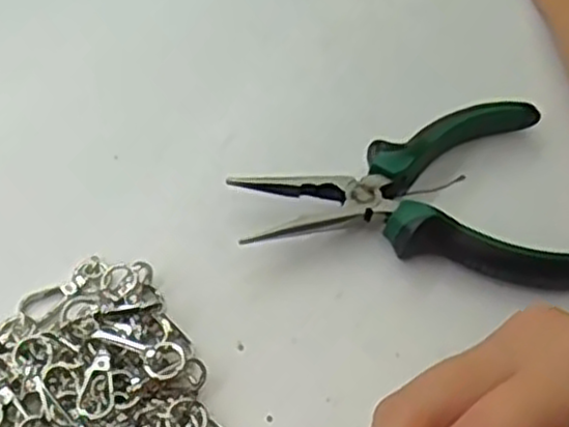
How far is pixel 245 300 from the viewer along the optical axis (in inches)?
12.67

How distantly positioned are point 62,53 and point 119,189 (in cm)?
8.7

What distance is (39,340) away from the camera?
0.28 metres

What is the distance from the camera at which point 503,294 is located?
336 millimetres

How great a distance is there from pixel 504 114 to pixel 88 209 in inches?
7.92

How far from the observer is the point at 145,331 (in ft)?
0.97

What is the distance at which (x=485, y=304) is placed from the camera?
13.17 inches

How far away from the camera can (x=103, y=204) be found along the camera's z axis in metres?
0.34

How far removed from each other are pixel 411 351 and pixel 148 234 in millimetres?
120

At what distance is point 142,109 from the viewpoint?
37.4 centimetres

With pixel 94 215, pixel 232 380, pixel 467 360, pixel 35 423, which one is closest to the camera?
pixel 467 360

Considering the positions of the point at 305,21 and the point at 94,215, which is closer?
the point at 94,215

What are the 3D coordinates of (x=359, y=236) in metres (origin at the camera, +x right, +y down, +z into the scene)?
(0.032, 0.010, 0.345)

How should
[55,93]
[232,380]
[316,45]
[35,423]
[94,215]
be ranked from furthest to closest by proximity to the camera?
[316,45] > [55,93] > [94,215] > [232,380] > [35,423]

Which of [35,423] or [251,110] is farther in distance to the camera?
[251,110]

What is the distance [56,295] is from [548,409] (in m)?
0.20

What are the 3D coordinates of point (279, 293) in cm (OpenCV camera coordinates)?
(-0.2, 3.3, 32.4)

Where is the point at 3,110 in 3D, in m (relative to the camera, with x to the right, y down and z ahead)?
(-0.130, -0.048, 0.353)

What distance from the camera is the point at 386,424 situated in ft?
0.66

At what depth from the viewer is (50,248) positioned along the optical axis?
0.32 meters

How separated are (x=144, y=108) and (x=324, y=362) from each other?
15.3 cm

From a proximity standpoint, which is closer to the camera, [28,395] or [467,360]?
[467,360]

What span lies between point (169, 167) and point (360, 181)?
87mm
